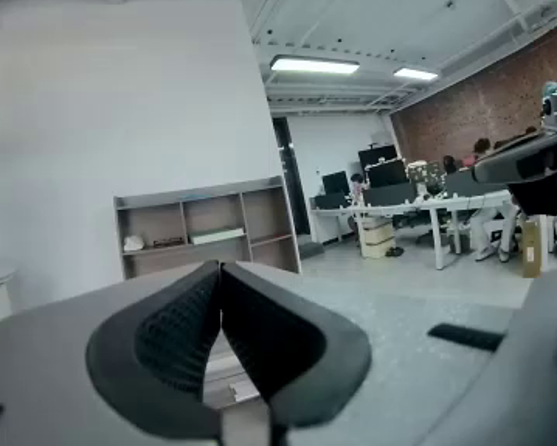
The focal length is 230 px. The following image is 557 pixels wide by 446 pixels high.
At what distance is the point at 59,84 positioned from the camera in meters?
0.75

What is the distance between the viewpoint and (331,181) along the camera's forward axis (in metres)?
3.99

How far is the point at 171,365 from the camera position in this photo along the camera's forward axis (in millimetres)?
73

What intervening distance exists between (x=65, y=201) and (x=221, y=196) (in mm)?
820

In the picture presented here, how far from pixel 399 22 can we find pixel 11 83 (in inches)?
150.61

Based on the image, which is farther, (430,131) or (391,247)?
(430,131)

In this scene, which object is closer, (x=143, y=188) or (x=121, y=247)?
(x=121, y=247)

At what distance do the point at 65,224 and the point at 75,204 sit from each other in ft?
0.37

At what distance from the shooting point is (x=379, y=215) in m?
3.23

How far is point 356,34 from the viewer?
2299 mm

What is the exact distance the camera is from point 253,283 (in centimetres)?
9.3

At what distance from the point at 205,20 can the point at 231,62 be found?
38.9 cm

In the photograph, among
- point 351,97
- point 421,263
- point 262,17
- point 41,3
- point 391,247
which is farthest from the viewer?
point 351,97

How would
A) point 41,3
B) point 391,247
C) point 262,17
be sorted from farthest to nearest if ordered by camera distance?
point 391,247 > point 262,17 > point 41,3

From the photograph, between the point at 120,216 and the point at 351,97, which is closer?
the point at 120,216

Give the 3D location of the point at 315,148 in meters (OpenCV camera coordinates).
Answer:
(0.765, -1.408, 4.493)

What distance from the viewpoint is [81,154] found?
87.1cm

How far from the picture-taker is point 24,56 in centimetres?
59.2

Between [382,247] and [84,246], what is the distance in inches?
140.74

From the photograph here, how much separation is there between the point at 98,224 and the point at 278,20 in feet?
7.68

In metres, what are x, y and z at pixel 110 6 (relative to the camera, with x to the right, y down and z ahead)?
(-1.020, -1.344, 0.804)

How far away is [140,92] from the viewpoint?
98.2cm

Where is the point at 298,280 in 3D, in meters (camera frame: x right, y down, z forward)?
(0.008, 0.023, 0.097)
